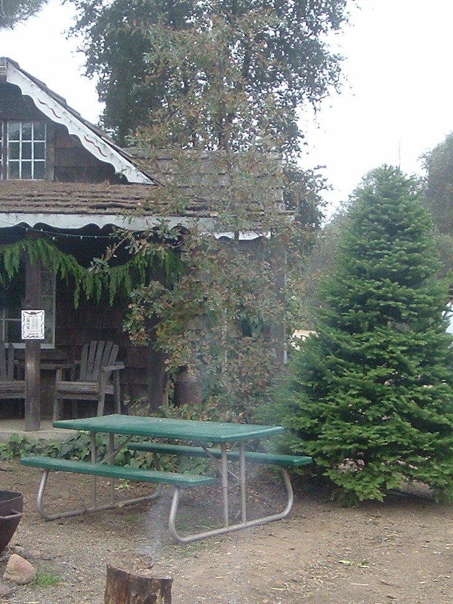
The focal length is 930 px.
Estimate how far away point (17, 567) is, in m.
6.03
